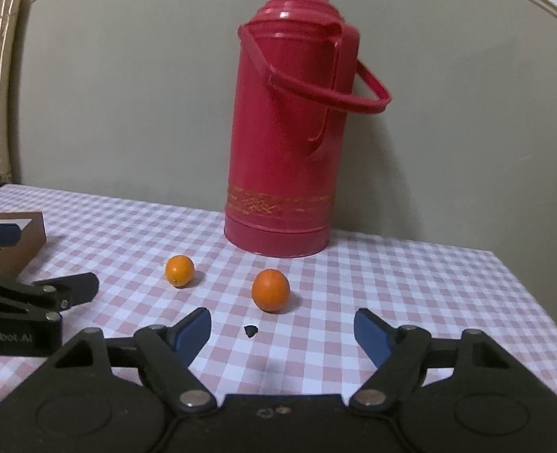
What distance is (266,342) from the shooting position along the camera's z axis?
0.235 m

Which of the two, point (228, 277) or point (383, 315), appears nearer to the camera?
point (383, 315)

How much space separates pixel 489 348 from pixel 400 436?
5.1 cm

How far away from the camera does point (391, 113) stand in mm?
426

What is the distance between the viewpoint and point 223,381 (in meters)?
0.192

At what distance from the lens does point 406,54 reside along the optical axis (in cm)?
38.8

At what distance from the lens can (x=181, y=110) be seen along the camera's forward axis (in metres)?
0.484

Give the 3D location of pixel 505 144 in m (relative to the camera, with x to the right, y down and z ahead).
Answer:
(0.400, -0.152, 0.401)

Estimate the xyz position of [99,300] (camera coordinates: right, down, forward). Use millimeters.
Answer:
(-180, 71, 252)

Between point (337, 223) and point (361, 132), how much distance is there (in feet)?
0.524

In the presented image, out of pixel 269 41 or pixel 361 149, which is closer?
pixel 269 41

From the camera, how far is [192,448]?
0.039m

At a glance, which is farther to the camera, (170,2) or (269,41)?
(170,2)

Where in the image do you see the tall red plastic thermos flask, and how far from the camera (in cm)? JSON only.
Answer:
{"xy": [286, 130], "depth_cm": 31.9}

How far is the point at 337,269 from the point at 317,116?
7.25 inches

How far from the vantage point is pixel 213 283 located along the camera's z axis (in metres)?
0.308

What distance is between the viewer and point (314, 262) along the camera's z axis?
372 millimetres

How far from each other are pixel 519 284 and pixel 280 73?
18.05 inches
